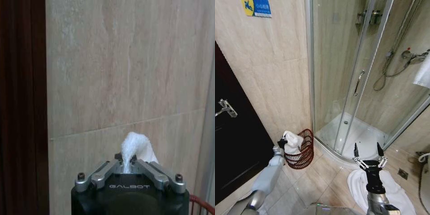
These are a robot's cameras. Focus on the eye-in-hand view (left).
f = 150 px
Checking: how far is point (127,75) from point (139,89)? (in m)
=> 0.036m.
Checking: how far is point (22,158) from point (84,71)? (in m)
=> 0.097m.
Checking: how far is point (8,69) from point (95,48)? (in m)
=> 0.091m.
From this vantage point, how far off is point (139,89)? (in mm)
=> 246mm.
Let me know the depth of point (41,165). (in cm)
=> 16.7cm.
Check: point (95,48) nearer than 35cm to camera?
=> Yes.
